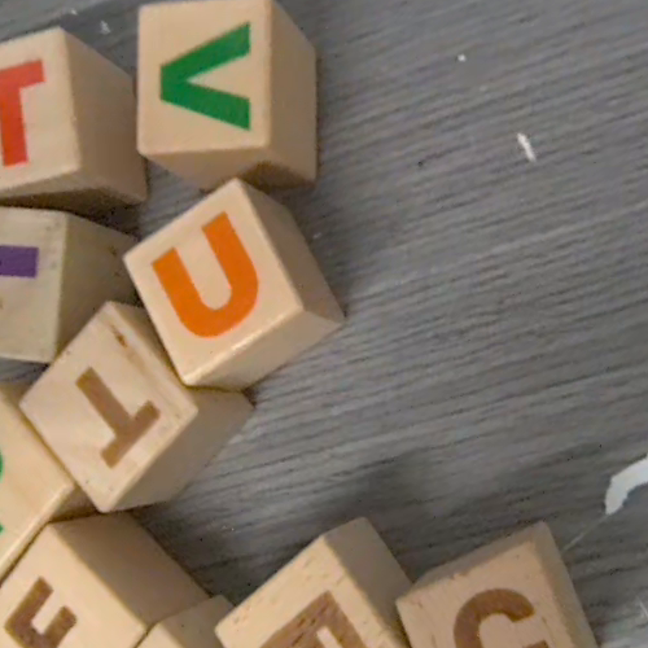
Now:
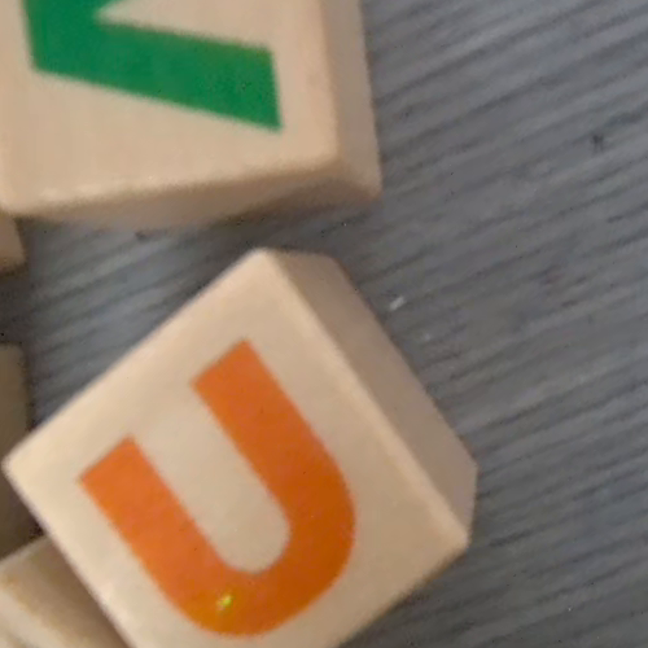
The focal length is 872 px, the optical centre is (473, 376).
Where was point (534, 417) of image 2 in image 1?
[377, 298]
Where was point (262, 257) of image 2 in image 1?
[238, 181]
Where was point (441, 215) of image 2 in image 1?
[344, 194]
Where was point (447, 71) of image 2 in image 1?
[355, 126]
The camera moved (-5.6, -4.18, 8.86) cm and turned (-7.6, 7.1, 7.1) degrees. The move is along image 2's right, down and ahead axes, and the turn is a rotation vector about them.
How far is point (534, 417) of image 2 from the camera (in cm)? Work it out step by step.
In image 1: (377, 298)
Lens distortion: small
With the camera's turn undone = (377, 298) rotated by (7.6, -7.1, -7.1) degrees = (246, 196)
Parallax in x = 246 - 534 = -288 px
Pixels from centre = 246 - 473 = -227 px
Depth = (focal length × move right - pixels from centre × move ahead) / parallax = (872 × (-5.6) - (-227) × 8.86) / (-288) = (-4883.2 - (-2011.22)) / (-288) = -2871.98 / (-288) = 10.0 cm
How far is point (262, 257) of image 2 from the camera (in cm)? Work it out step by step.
In image 1: (238, 181)
Lens distortion: small, but non-square pixels can throw off triangulation
Estimated depth ≈ 7.2 cm
